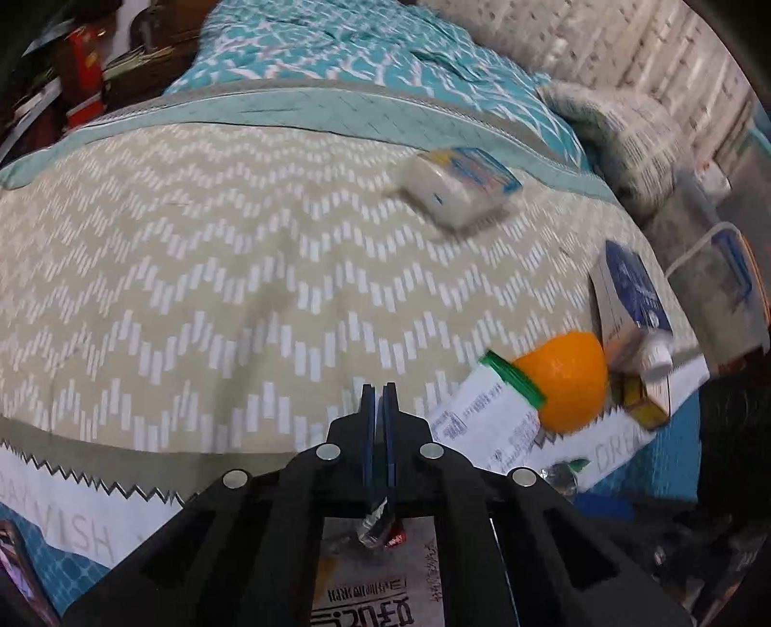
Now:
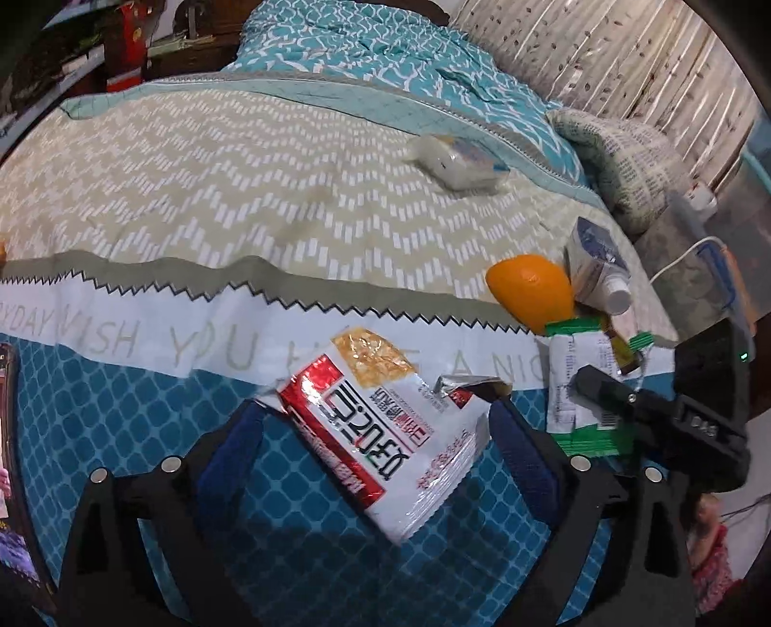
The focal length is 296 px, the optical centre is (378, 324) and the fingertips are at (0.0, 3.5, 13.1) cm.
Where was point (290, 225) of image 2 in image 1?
[230, 380]
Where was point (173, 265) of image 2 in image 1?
[111, 451]
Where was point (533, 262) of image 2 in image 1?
[567, 345]
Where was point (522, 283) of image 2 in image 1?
[553, 379]
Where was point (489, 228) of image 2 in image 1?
[505, 284]
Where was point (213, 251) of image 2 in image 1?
[149, 426]
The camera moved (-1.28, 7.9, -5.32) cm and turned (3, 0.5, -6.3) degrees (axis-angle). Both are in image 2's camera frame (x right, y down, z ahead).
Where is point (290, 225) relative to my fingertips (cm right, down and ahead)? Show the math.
In image 1: (230, 380)
Lens distortion: noticeable, but triangulation still works here
Without the rotation = (230, 380) rotated by (-3, -0.5, 6.3) degrees = (219, 379)
Parallax in y = 379 - 225 = 154 px
Pixels from centre = 379 - 324 = 55 px
Depth = (focal length * move down - pixels from centre * move ahead) / parallax = (296 * 7.9 - 55 * (-5.32)) / 154 = (2338.4 - (-292.6)) / 154 = 2631 / 154 = 17.1 cm
Right of the camera: about -5.4 cm
Down from the camera: about -6.1 cm
Offset = (right, down, depth) - fingertips = (-5.4, -6.1, 17.1) - (0.0, 3.5, 13.1) = (-5.4, -9.6, 4.0) cm
Is that point where the fingertips would close? no
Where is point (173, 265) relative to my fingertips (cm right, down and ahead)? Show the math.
In image 1: (111, 451)
Lens distortion: too large to triangulate
Depth by eye: about 13.0 cm
Right of the camera: about -11.0 cm
Down from the camera: about -3.2 cm
Offset = (right, down, depth) - fingertips = (-11.0, -3.2, 13.0) - (0.0, 3.5, 13.1) = (-11.0, -6.7, -0.1) cm
Is that point where the fingertips would close? no
